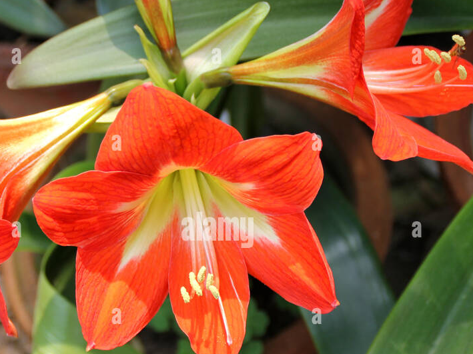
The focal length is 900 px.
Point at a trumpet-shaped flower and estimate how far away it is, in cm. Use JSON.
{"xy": [187, 225], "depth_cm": 37.3}
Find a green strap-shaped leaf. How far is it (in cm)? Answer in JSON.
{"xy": [311, 14], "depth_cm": 41.5}
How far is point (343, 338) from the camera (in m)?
0.471
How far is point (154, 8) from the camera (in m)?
0.366
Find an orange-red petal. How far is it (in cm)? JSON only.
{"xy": [205, 309], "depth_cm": 36.8}
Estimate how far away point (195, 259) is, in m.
0.367
